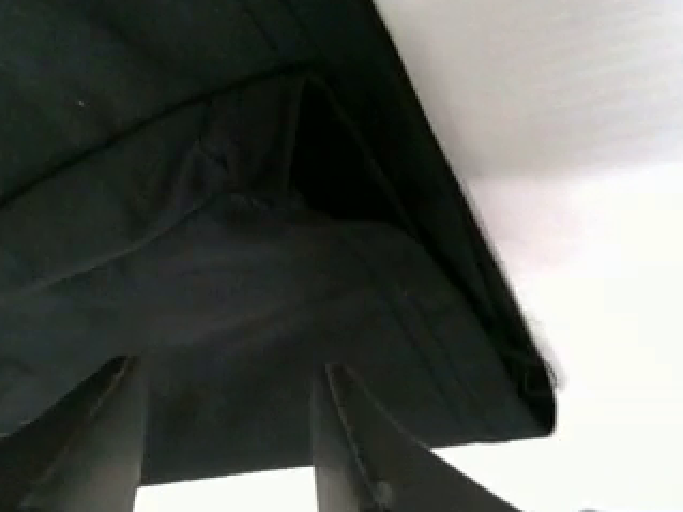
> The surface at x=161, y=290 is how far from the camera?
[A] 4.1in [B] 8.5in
[B] 8.5in
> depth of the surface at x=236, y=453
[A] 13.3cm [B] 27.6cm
[B] 27.6cm
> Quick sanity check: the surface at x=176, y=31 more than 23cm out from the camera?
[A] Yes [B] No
[B] No
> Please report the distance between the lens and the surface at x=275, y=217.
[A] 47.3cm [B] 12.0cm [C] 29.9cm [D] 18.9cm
[D] 18.9cm
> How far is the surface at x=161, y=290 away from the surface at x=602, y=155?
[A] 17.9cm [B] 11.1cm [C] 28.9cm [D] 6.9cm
[B] 11.1cm
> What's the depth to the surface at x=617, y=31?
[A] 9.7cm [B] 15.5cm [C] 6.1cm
[B] 15.5cm
